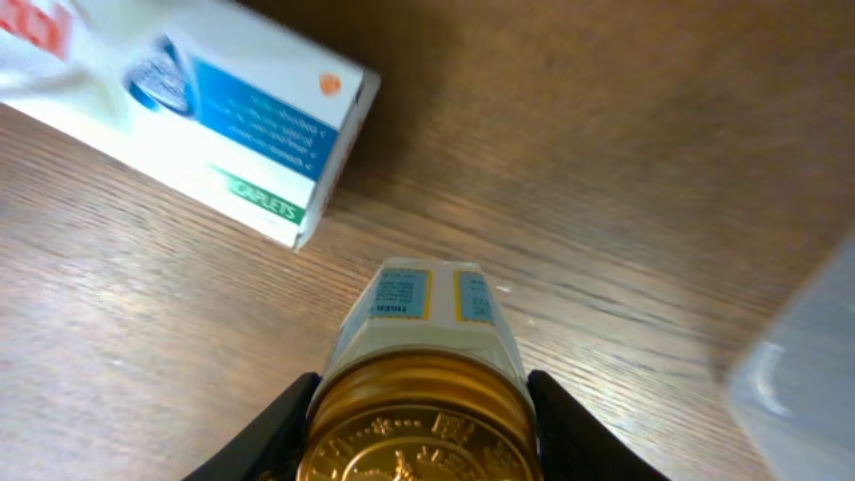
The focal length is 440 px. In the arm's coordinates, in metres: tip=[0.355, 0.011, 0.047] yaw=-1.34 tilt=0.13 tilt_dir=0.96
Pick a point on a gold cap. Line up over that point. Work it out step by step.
Gold cap: pixel (422, 418)
Where the gripper would land: (441, 282)
Error right in the picture ≈ 0.002 m
Error up in the picture ≈ 0.013 m, after correcting for the viewing angle (in raw pixels, the point is below the landing spot)
Picture right, in the arm's axes = (cos(yaw), sin(yaw)) = (cos(-1.34), sin(-1.34)) = (0.229, -0.973)
Picture up, in the arm's axes = (-sin(yaw), cos(yaw)) = (0.973, 0.229)
Move = error right · picture right + error up · picture up = 0.002 · (0.229, -0.973) + 0.013 · (0.973, 0.229) = (0.013, 0.001) m
New position = tip + move = (0.355, 0.011) + (0.013, 0.001) = (0.368, 0.012) m
Distance to move = √(0.013² + 0.001²) = 0.013 m
Lined up before moving (within 0.02 m)? 0.013 < 0.02, so yes
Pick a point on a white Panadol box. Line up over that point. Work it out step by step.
White Panadol box: pixel (177, 80)
Where the gripper would land: (441, 282)
Error right in the picture ≈ -0.062 m
Error up in the picture ≈ 0.065 m
Picture right, in the arm's axes = (cos(yaw), sin(yaw)) = (cos(-1.34), sin(-1.34)) = (0.229, -0.973)
Picture up, in the arm's axes = (-sin(yaw), cos(yaw)) = (0.973, 0.229)
Move = error right · picture right + error up · picture up = -0.062 · (0.229, -0.973) + 0.065 · (0.973, 0.229) = (0.049, 0.075) m
New position = tip + move = (0.355, 0.011) + (0.049, 0.075) = (0.404, 0.086) m
Distance to move = √(0.049² + 0.075²) = 0.090 m
Lined up before moving (within 0.02 m)? 0.090 ≥ 0.02, so no
